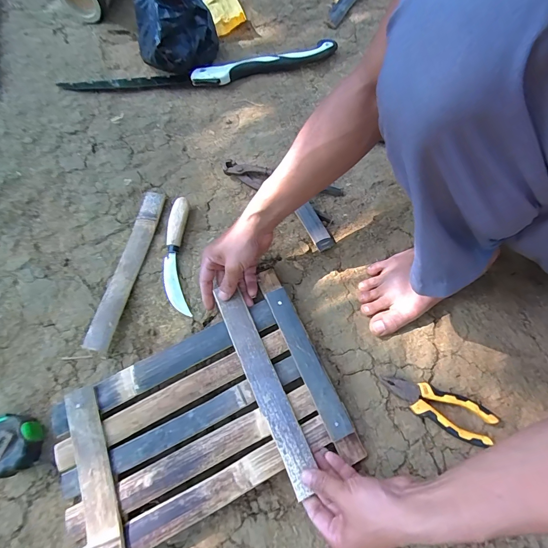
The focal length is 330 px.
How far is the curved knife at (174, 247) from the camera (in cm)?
54.5
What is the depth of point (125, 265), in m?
0.53
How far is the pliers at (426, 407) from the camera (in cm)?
44.8
